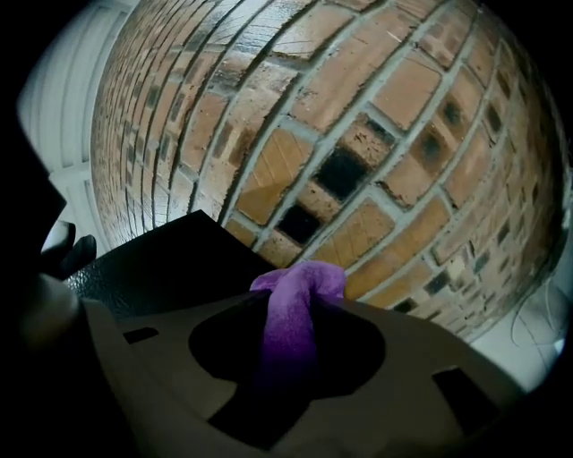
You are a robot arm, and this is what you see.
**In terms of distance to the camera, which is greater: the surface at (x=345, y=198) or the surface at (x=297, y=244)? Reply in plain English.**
The surface at (x=297, y=244) is farther.

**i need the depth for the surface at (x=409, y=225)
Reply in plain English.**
Maybe 4.9 in.

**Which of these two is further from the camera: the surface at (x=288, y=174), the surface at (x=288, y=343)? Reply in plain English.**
The surface at (x=288, y=174), it's more distant.

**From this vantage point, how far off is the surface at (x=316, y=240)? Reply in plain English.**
Its depth is about 6.4 in.

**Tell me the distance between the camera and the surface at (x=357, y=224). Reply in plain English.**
Maybe 5.6 in.

